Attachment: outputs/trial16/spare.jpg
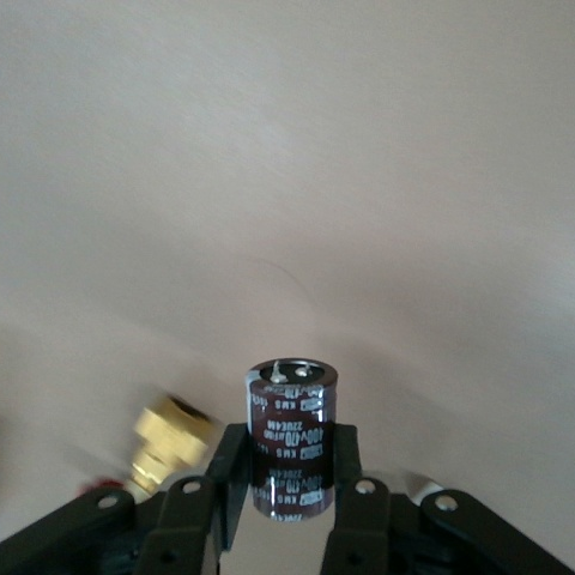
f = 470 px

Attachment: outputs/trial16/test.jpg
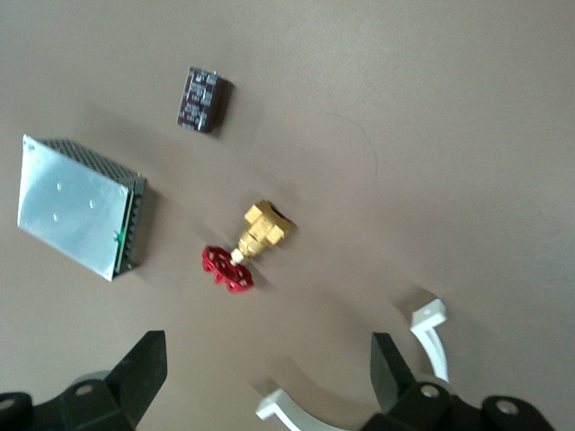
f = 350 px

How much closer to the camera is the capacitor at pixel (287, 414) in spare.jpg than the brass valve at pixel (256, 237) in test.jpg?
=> 0.143 meters
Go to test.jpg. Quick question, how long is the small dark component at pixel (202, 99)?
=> 0.046 meters
